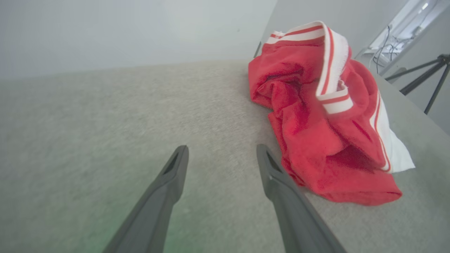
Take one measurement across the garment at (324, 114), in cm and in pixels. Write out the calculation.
Real span ≈ 21.1 cm
Opposite edges: (286, 33), (368, 205)
Span in pixels = sqrt((368 - 286)^2 + (205 - 33)^2) = 191 px
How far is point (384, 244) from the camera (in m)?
0.159
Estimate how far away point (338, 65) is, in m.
0.152
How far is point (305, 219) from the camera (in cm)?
6.0
